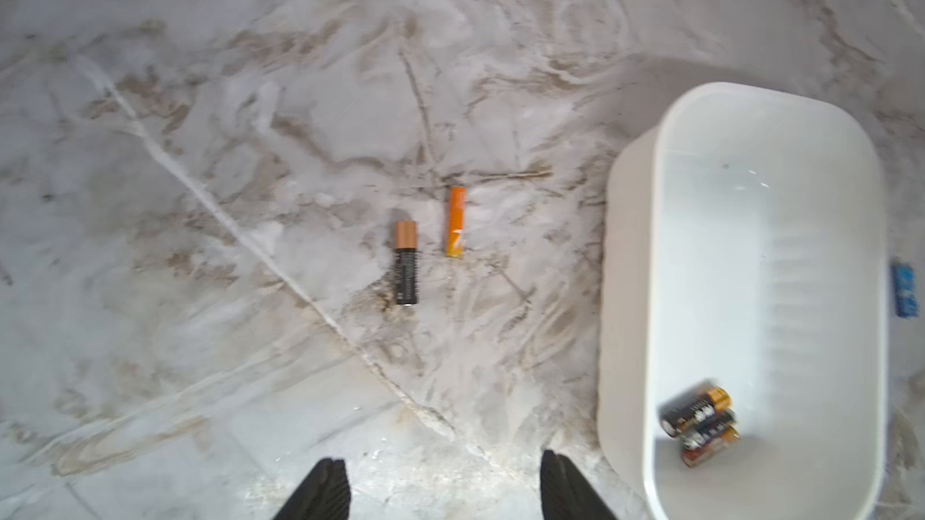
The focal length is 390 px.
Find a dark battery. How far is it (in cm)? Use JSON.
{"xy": [696, 457], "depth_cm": 27.0}
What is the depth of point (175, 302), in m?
0.22
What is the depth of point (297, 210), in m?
0.23
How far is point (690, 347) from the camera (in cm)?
28.1
